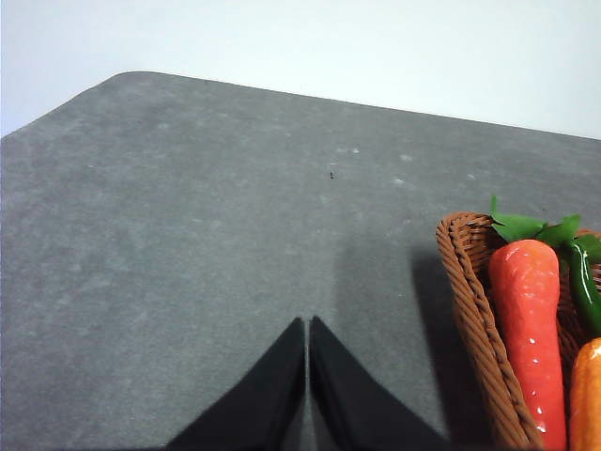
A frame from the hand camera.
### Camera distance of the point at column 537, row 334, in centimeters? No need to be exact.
24 centimeters

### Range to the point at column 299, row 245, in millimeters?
367 millimeters

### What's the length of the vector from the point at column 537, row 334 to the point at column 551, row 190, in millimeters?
356 millimeters

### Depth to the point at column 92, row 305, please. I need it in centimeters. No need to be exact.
28 centimeters

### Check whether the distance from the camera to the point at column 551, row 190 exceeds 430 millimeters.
yes

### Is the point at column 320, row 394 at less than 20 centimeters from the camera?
yes

